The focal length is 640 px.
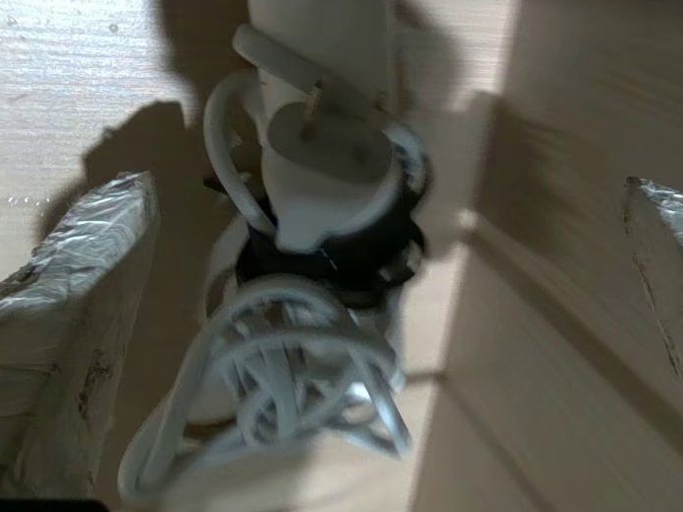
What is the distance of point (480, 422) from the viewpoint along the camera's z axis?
0.36 metres

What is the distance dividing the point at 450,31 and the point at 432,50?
1.2 cm

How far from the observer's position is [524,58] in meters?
0.29

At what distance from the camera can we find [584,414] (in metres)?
0.28

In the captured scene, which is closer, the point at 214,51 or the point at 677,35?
the point at 677,35

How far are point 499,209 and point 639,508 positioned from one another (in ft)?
0.47

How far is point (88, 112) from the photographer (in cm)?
30.0

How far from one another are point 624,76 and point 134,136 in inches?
8.62

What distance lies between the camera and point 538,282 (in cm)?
29.7

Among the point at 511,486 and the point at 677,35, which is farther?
the point at 511,486

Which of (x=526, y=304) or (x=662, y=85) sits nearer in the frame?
(x=662, y=85)

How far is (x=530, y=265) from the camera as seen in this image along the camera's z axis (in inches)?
11.84

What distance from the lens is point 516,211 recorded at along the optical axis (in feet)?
1.01

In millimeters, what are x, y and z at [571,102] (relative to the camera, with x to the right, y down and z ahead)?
(96, -64, 262)

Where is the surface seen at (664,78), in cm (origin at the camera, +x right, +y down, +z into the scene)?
(11.2, -6.1, 21.8)

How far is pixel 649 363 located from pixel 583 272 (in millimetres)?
46

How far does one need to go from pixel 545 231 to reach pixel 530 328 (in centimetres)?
4.9

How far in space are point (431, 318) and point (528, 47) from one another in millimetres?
166

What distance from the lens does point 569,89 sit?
0.862ft

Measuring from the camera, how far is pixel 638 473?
25.1 cm

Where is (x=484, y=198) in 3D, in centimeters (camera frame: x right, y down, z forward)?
(7.4, -3.0, 33.2)
